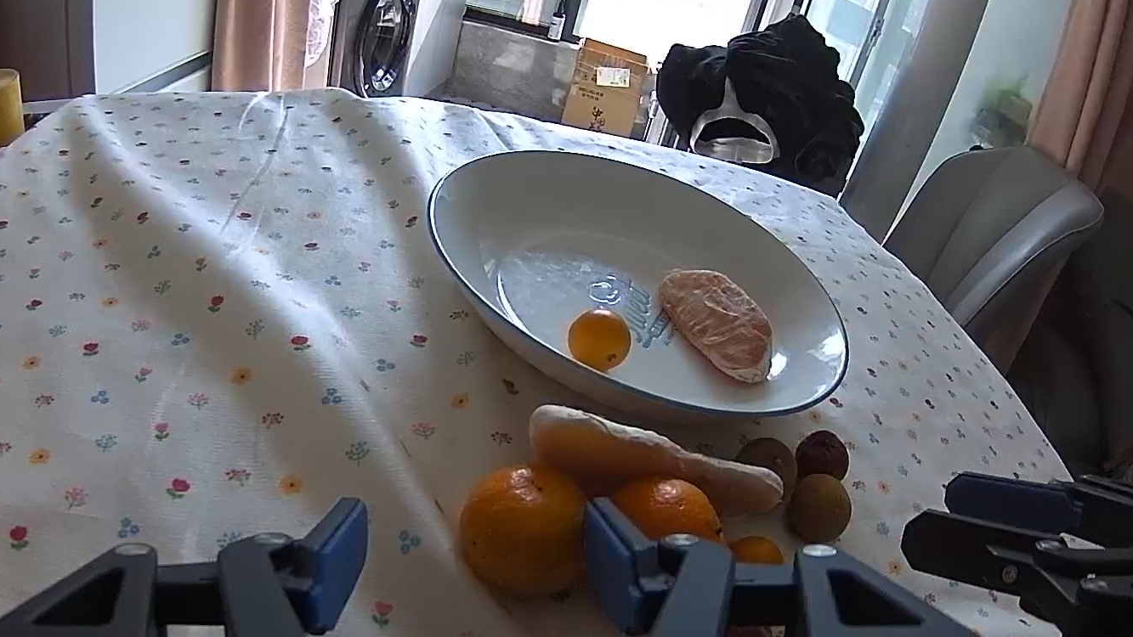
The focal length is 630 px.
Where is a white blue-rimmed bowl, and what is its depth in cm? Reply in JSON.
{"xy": [485, 178], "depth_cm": 31.5}
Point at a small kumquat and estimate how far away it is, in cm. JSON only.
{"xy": [600, 339], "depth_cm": 24.8}
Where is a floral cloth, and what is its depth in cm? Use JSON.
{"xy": [145, 321], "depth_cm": 23.4}
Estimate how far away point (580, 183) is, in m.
0.35
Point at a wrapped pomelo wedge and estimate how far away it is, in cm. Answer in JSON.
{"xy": [716, 324], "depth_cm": 28.1}
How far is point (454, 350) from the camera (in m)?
0.26
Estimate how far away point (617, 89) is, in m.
2.29
